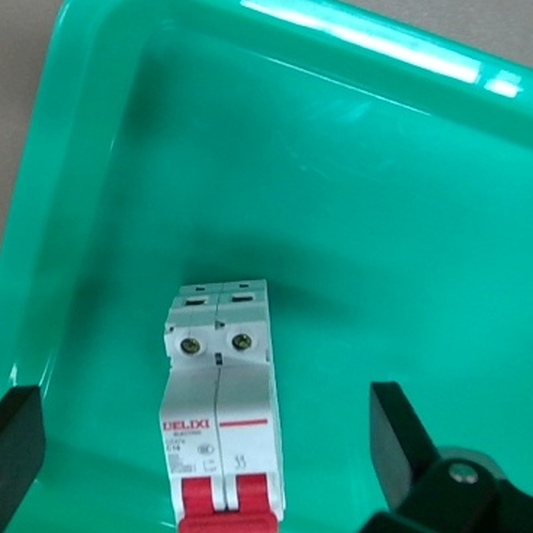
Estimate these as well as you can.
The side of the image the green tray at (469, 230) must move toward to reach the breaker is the left.
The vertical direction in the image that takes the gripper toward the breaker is down.
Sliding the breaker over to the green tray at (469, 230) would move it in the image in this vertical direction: up.
